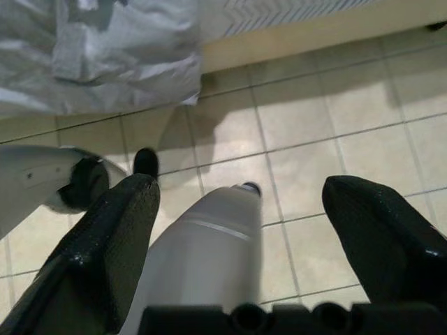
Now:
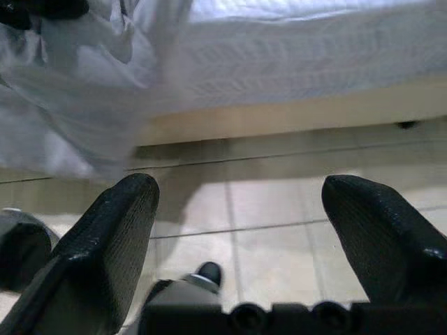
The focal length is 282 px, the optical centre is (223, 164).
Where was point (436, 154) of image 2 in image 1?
out of view
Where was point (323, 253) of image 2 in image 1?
[351, 164]
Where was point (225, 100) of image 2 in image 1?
[258, 19]
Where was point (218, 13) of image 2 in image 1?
out of view
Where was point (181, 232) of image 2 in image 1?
[217, 158]
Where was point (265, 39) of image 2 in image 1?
out of view
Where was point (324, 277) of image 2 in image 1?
hidden
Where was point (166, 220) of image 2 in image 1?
[202, 149]
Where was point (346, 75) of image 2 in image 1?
out of view
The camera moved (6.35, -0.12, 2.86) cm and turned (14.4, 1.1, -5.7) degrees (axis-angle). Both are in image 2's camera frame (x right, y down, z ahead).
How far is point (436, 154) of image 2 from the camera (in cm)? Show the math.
In image 1: out of view, so can't triangulate
Depth ≈ 81.4 cm
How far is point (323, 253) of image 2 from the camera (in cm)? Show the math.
In image 1: (351, 164)
Lens distortion: small
Without the rotation = (351, 164) rotated by (-14.4, -1.1, 5.7) degrees = (345, 249)
Disparity in x = 345 - 323 = 22 px
Pixels from centre = 345 - 223 = 122 px
Depth = (focal length * move right - pixels from centre * move ahead) / disparity = (282 * 6.35 - 122 * 2.86) / 22 = (1790.7 - 348.92) / 22 = 1441.78 / 22 = 65.5 cm
